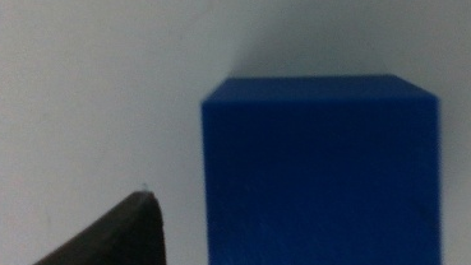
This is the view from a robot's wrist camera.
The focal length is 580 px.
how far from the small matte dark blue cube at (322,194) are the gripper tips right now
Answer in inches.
0.5 in
